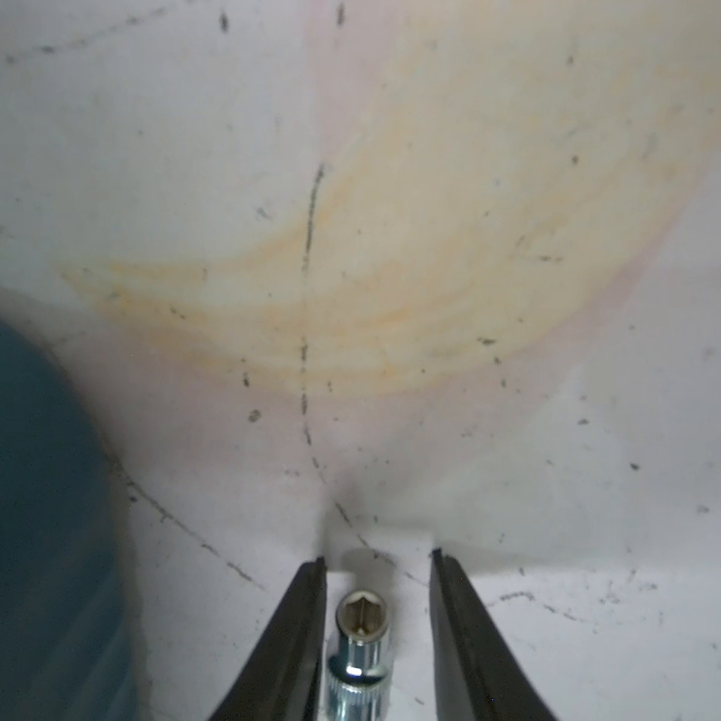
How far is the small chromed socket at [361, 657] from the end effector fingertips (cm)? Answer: Around 1.5 cm, I'd say.
